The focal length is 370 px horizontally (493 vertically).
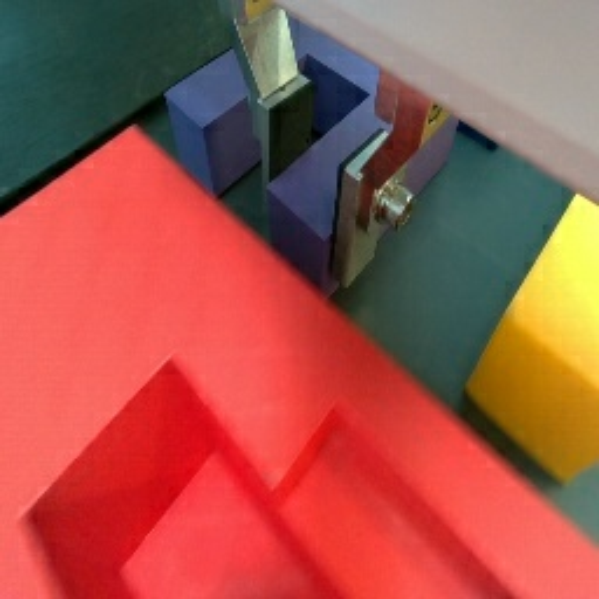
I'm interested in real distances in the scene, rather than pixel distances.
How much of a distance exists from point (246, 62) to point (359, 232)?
57 mm

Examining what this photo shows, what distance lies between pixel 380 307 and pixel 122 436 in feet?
0.337

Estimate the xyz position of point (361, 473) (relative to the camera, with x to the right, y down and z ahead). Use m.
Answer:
(0.014, 0.027, 0.075)

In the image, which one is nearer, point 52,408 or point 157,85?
point 52,408

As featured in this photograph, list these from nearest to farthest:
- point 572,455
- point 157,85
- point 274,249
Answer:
point 572,455 < point 274,249 < point 157,85

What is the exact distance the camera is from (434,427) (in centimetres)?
7.0

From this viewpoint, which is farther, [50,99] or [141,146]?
[50,99]

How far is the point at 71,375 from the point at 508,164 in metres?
0.202

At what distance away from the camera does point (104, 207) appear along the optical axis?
0.101 metres

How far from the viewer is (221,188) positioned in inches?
7.03

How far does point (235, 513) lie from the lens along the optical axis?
0.110 meters

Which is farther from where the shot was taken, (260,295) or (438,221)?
(438,221)

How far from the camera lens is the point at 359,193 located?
110 millimetres

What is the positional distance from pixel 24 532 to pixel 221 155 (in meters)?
0.135

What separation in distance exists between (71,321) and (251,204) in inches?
4.25

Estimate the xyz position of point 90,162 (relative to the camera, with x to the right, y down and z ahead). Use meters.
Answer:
(-0.061, -0.032, 0.110)

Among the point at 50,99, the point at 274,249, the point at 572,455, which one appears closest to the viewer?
the point at 572,455

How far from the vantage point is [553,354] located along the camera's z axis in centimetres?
9.7

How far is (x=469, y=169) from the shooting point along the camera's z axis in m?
0.185

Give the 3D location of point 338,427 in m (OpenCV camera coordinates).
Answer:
(0.009, 0.019, 0.076)

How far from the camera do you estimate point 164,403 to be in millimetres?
84

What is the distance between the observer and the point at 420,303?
0.149 metres

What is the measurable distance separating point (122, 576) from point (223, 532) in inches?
1.11
